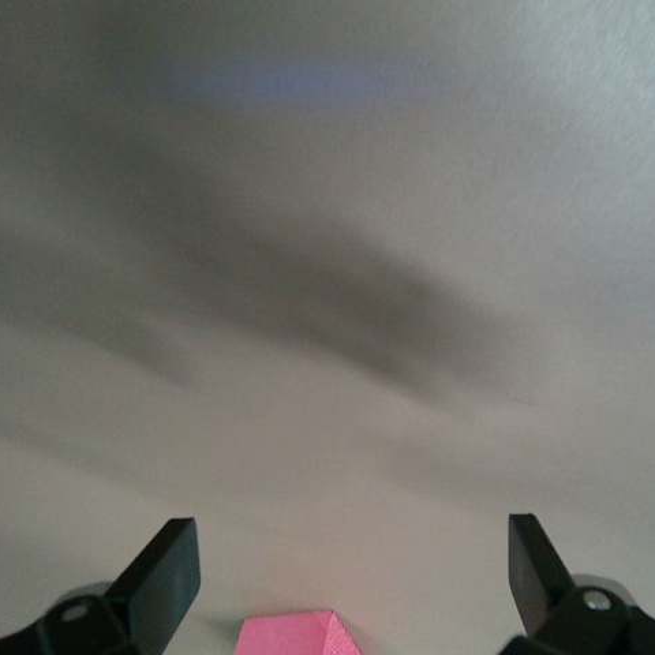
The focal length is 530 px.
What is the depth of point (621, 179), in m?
0.16
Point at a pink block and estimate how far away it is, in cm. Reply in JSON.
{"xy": [309, 633], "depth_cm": 29.1}
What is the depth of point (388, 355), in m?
0.20
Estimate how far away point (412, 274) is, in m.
0.18
